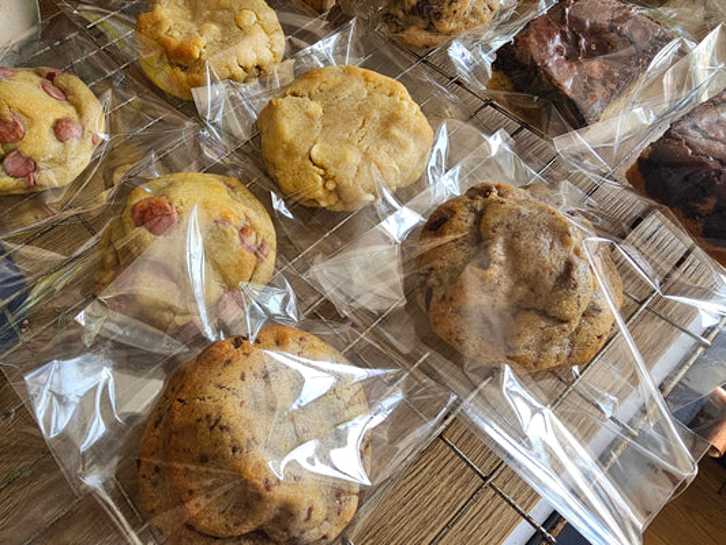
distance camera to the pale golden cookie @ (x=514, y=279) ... 0.392 metres
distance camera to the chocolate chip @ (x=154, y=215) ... 0.401 metres
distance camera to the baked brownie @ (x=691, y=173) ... 0.450 metres
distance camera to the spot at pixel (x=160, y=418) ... 0.367 metres
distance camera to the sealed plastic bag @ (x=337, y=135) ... 0.440 metres
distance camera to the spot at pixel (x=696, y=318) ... 0.423 metres
